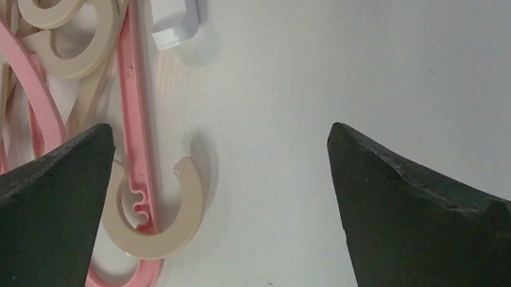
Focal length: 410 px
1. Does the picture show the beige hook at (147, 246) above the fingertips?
No.
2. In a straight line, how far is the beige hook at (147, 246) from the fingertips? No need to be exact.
15cm, roughly.
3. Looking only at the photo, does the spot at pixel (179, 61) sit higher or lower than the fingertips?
In the photo, the spot at pixel (179, 61) appears higher than the fingertips.
